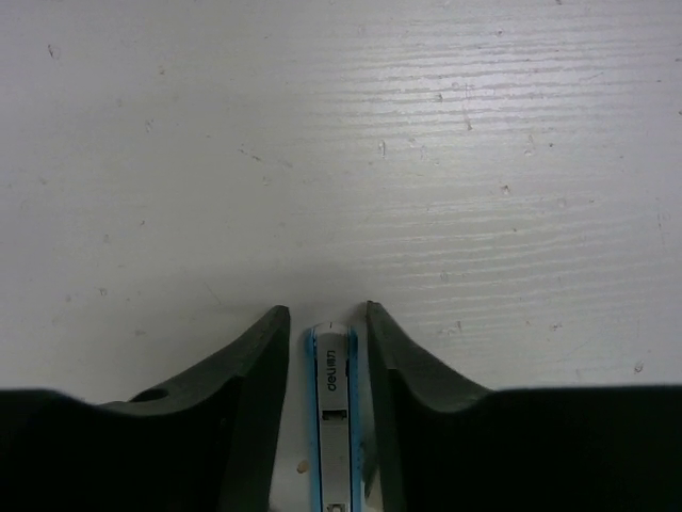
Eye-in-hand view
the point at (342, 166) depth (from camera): 14.2 cm
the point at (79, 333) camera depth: 15.2 cm
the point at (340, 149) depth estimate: 14.1 cm
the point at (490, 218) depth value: 14.3 cm
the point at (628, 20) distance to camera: 13.4 cm
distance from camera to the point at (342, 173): 14.2 cm
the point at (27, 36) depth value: 13.9 cm
